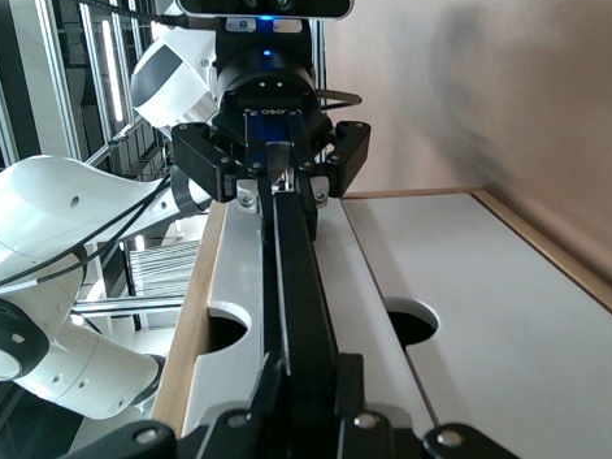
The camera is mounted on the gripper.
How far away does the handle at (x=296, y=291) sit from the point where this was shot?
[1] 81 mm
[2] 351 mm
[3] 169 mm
[3] 169 mm

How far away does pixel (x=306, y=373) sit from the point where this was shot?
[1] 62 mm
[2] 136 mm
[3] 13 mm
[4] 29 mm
[2] 136 mm

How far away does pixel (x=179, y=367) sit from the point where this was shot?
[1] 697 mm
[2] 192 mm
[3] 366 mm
[2] 192 mm

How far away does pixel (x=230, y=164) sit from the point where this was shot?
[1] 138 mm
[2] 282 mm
[2] 282 mm

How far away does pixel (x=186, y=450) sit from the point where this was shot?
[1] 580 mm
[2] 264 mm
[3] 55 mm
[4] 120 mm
[4] 120 mm

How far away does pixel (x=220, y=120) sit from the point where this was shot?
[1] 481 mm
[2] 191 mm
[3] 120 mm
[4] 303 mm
[4] 303 mm

